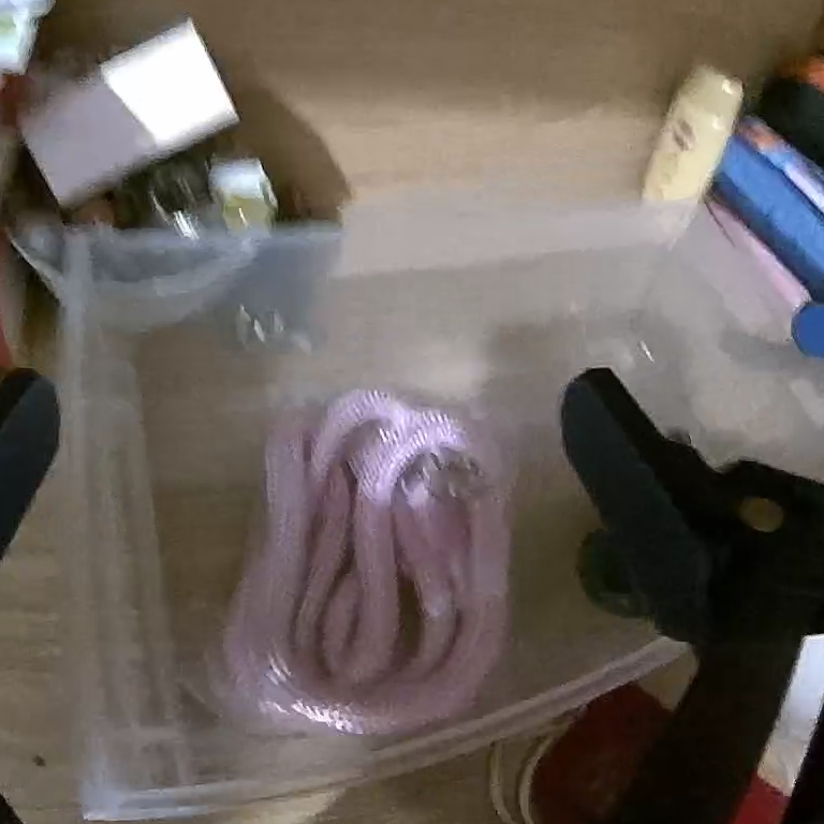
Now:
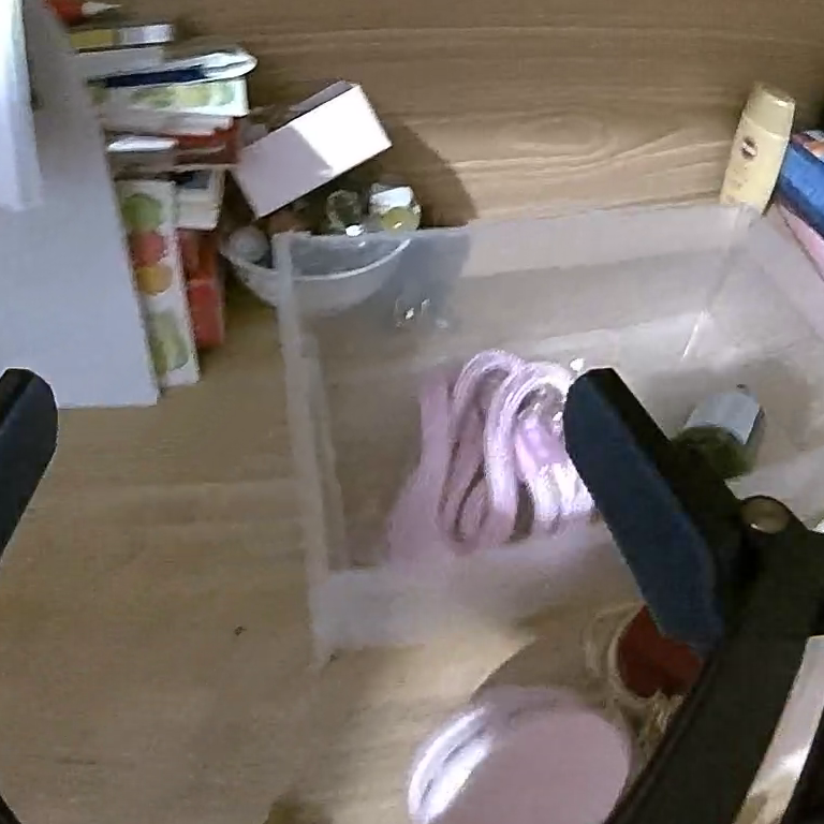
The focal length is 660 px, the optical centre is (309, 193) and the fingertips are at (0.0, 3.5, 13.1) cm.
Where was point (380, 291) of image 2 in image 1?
[217, 303]
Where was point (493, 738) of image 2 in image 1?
out of view
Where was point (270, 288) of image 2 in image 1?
[65, 300]
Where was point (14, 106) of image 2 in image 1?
out of view
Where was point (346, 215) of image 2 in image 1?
[172, 200]
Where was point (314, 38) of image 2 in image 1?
out of view
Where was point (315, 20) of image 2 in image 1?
out of view
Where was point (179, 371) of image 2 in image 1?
out of view
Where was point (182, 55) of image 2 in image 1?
out of view
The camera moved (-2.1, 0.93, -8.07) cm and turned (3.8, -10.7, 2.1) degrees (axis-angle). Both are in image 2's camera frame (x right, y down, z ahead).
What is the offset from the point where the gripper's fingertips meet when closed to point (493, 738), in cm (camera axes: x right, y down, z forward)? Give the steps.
Same point in image 1: out of view, so can't triangulate
Estimated depth ~ 12.4 cm
Right of the camera ~ 4.8 cm
Down from the camera ~ 14.3 cm
From the fingertips = (right, down, depth) - fingertips = (4.8, 14.3, 12.4) - (0.0, 3.5, 13.1) = (4.8, 10.8, -0.7) cm
Between the fingers? no
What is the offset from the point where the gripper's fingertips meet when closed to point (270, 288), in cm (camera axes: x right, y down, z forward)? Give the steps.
Same point in image 1: (65, 300)
Lens distortion: too large to triangulate
Estimated depth ~ 31.6 cm
Right of the camera = (x - centre x) * depth / focal length = (270 - 309) * 31.6 / 660 = -1.9 cm
Down from the camera = (y - centre y) * depth / focal length = (288 - 193) * 31.6 / 660 = 4.5 cm
From the fingertips = (right, down, depth) - fingertips = (-1.9, 4.5, 31.6) - (0.0, 3.5, 13.1) = (-1.9, 1.0, 18.5) cm
Between the fingers? no
